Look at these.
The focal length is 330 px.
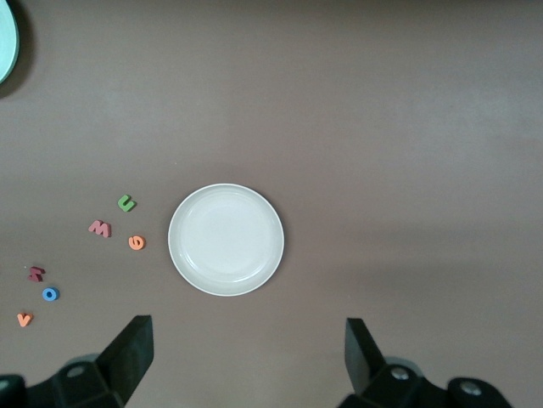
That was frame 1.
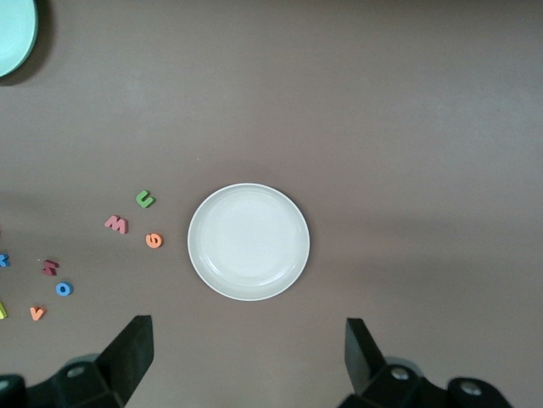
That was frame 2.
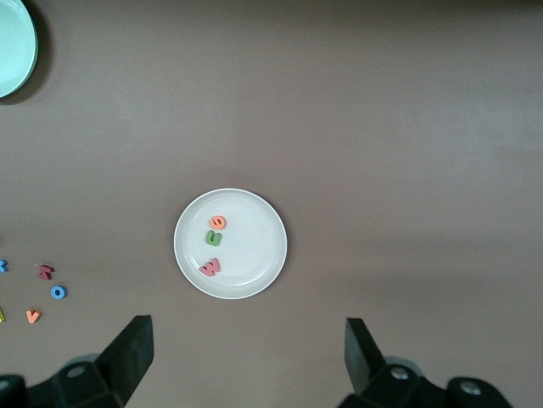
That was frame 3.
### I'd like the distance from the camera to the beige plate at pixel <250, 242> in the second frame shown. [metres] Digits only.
0.554

